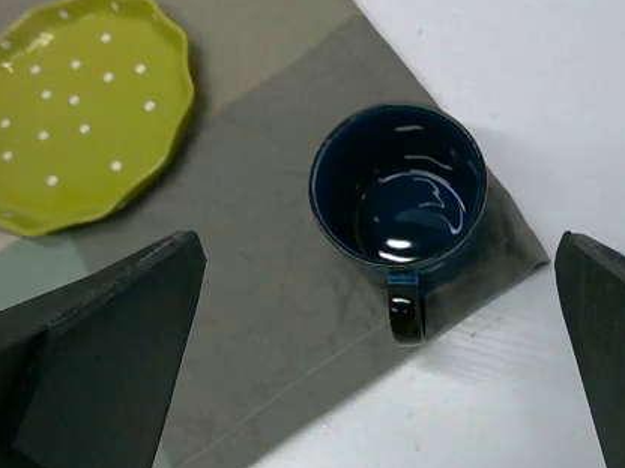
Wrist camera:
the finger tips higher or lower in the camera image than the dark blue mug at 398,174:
Lower
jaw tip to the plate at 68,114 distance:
37.1 cm
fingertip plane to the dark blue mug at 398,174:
15.7 cm
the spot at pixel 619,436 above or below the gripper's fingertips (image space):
Below
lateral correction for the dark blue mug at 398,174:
Right
